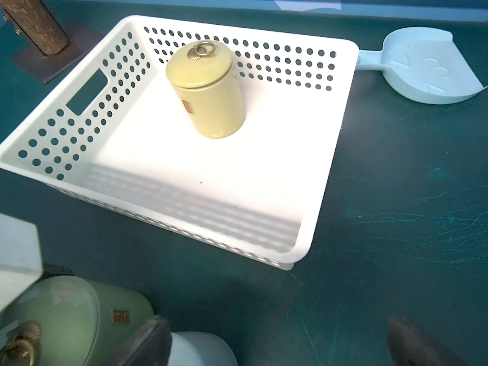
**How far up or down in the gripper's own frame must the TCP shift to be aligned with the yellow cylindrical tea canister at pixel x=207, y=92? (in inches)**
2.8 in up

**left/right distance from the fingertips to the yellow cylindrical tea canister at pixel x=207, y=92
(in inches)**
3.2 in to the left

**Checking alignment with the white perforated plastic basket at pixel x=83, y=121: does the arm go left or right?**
left

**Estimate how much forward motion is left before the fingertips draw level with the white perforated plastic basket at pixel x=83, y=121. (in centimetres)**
roughly 26.1 cm

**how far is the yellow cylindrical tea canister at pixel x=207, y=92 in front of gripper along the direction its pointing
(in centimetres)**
roughly 23.5 cm

